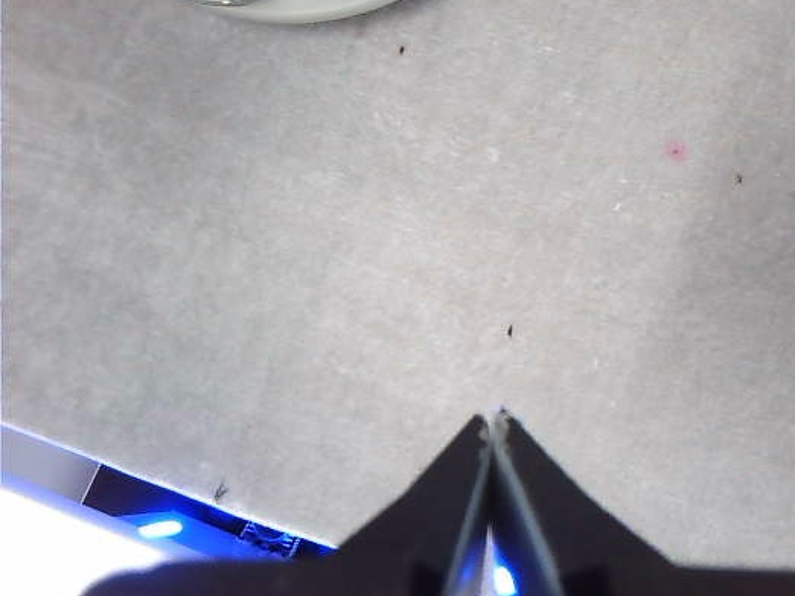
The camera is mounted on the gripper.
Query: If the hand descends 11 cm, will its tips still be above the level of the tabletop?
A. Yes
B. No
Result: A
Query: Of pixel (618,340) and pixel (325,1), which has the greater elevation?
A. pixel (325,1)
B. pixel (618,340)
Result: A
